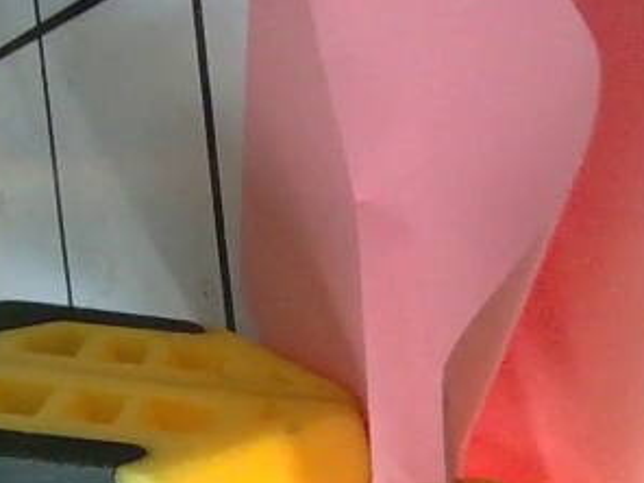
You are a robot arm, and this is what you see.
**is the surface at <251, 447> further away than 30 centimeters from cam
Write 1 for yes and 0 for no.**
0

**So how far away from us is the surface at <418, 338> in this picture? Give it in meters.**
0.128 meters

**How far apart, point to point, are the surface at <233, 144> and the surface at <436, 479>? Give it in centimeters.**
7.6 centimeters

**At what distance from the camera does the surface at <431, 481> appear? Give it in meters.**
0.127 meters

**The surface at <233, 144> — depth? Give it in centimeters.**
16.8 centimeters

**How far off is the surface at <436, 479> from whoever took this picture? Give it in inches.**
5.0 inches

